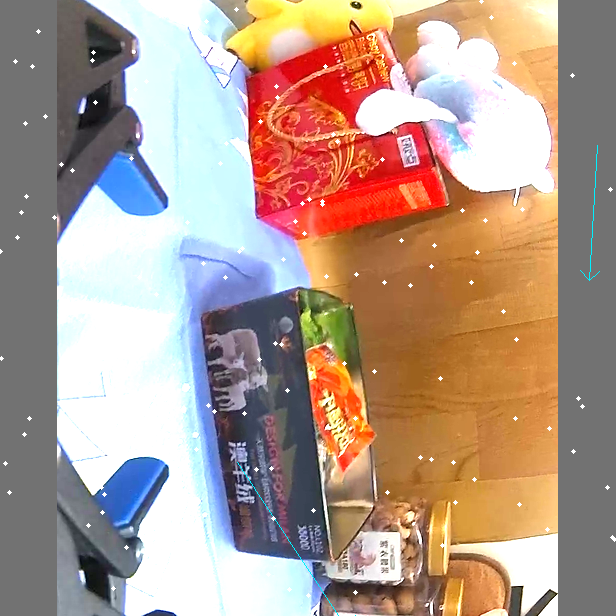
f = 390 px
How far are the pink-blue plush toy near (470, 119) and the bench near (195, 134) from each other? around 24.7 cm
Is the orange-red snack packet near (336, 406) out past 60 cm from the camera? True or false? false
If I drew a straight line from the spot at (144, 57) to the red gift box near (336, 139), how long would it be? around 20.3 cm
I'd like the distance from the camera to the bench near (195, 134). around 31.9 cm
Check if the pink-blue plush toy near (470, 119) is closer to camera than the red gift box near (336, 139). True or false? true
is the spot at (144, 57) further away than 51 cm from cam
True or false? false
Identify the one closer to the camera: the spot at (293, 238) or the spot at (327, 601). the spot at (327, 601)
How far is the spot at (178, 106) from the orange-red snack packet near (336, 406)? around 29.1 cm
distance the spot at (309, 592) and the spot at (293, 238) around 40.8 cm
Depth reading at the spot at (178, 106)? around 30.4 cm
